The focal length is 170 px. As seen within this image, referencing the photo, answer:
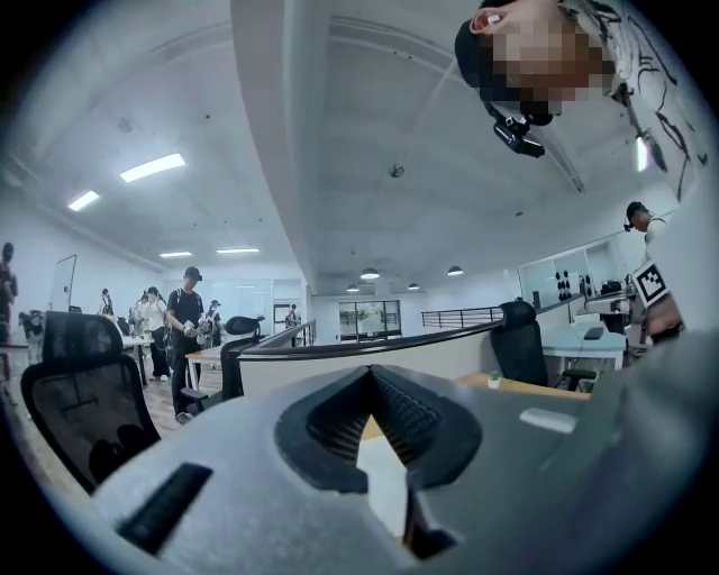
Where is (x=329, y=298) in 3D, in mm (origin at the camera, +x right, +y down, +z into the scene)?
(-1369, 532, 6351)

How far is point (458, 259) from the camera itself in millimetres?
5827

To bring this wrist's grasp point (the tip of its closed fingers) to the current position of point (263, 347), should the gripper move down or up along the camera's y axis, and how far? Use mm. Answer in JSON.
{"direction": "down", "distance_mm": 279}

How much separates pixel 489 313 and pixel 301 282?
618.5 cm

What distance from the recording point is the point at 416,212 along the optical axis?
3.96 meters

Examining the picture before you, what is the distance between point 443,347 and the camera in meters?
0.84

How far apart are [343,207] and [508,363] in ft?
12.60

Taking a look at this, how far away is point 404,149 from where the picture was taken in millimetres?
2253

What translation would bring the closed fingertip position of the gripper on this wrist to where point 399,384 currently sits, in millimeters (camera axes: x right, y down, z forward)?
(10, 1, -27)

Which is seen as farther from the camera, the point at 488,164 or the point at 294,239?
the point at 488,164

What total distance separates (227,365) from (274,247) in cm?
471.8

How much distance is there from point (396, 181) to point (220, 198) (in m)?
3.65

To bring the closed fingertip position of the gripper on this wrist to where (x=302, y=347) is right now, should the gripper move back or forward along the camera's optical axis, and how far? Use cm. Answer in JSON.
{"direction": "forward", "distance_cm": 65.5}

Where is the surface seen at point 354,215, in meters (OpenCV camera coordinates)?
(-0.273, -1.667, 3.910)

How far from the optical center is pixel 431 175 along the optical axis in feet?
9.18

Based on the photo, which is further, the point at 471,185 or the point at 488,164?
the point at 471,185

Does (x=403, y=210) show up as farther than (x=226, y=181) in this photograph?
Yes

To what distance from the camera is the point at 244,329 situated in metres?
1.01

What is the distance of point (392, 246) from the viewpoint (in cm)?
563.9

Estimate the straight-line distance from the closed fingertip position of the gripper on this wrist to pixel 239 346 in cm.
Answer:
100.5

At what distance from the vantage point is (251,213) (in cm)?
345.0

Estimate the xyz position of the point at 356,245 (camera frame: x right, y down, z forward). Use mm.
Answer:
(-293, -1255, 5385)

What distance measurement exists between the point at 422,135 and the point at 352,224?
2.67 metres

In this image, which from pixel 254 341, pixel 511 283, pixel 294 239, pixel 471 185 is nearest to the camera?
pixel 254 341

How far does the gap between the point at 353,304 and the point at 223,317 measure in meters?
4.39

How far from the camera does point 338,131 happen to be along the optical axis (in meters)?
1.89

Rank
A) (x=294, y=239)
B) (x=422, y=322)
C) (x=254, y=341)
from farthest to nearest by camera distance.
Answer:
1. (x=422, y=322)
2. (x=294, y=239)
3. (x=254, y=341)
